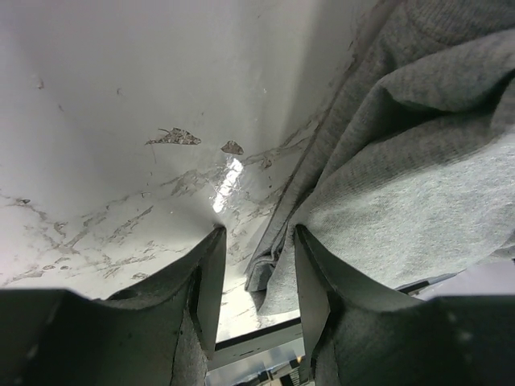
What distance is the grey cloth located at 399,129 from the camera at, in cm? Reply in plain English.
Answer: It's 10.2 centimeters away.
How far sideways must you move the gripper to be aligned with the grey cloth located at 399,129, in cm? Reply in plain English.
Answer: Best guess: 4.6 centimeters to the right.
